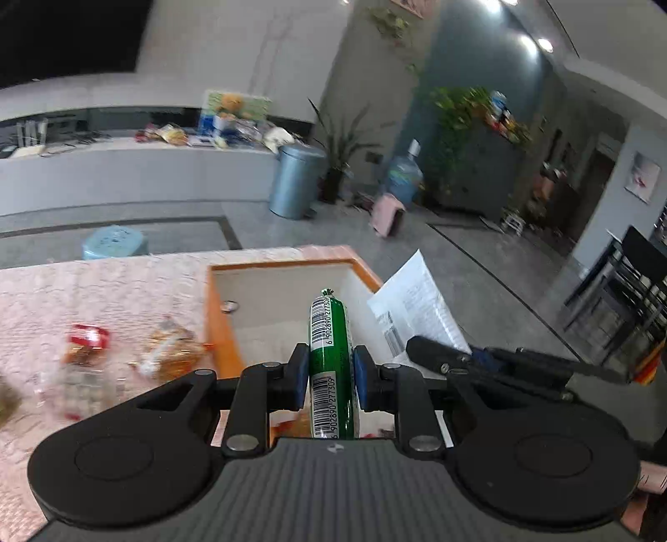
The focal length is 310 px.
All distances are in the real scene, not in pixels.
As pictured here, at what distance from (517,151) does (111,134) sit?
354.3 centimetres

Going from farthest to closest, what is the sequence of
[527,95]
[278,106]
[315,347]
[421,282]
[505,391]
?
1. [527,95]
2. [278,106]
3. [421,282]
4. [315,347]
5. [505,391]

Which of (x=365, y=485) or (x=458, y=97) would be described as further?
(x=458, y=97)

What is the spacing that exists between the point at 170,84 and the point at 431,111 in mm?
1973

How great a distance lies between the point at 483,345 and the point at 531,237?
10.127 feet

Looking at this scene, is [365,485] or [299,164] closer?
[365,485]

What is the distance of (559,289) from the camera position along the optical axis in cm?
229.4

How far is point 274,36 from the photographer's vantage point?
1.357 meters

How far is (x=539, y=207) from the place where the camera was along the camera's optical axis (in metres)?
3.897

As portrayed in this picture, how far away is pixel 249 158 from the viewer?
5.083 feet

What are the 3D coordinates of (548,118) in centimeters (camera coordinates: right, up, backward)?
(286.1, 218.8, -302.3)

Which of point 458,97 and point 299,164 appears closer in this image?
point 299,164

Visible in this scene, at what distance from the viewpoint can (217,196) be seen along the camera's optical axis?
1595 millimetres

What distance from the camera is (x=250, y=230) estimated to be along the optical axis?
147.8 centimetres

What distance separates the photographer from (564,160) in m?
3.765

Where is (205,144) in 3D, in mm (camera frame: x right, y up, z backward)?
(-698, 737, -1454)

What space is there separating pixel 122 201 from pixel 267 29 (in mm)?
1249

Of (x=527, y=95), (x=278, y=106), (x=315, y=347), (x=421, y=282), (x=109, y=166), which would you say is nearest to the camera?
(x=315, y=347)

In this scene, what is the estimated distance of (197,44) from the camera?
118.8cm

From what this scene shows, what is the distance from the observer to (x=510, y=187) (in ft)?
9.935

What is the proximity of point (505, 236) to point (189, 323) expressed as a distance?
10.790 ft

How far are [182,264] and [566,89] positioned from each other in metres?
5.017

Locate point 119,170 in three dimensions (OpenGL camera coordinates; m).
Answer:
(-1.072, 0.547, -1.199)
